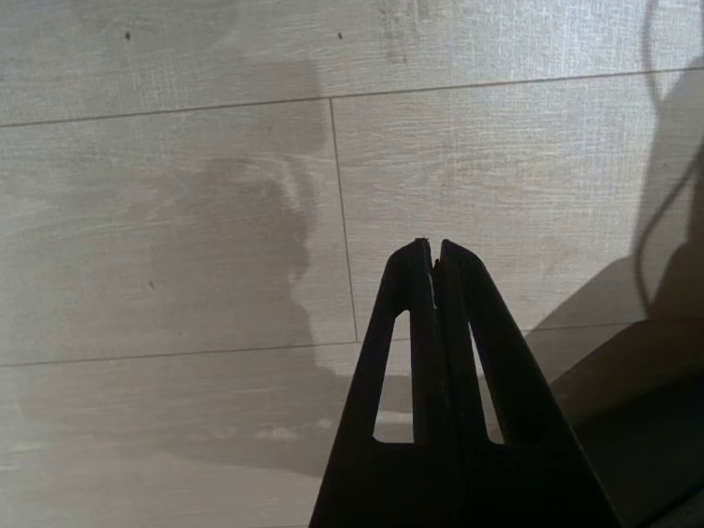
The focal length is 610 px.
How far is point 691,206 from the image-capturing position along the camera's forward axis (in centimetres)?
44.5

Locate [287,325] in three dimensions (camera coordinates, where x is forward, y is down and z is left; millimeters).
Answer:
(498, 50, 51)

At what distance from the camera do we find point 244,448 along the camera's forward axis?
54.8 centimetres

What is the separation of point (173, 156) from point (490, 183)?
232mm

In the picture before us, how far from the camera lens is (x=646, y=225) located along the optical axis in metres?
0.452

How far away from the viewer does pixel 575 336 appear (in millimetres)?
490

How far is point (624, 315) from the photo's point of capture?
18.93 inches

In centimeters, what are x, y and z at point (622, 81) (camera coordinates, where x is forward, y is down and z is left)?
(41.4, -12.5, -18.6)

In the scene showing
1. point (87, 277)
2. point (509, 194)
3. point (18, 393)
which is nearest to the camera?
point (509, 194)

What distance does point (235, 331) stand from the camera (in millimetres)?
504

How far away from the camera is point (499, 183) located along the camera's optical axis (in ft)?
1.462

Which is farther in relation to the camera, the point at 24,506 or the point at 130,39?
the point at 24,506

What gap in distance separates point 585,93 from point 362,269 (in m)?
0.204

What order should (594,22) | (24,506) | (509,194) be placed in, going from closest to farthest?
(594,22), (509,194), (24,506)

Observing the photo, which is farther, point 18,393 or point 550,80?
point 18,393

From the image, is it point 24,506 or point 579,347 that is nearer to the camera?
point 579,347

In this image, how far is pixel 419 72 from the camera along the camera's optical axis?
0.421 meters

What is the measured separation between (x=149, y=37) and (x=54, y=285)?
210 millimetres

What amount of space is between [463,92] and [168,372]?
0.328 m

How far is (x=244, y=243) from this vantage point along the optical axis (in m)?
0.475

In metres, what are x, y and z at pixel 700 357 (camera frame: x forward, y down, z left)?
(0.491, 0.078, -0.292)

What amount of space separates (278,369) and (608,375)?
10.99 inches

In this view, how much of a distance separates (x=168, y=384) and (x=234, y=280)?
0.385 ft
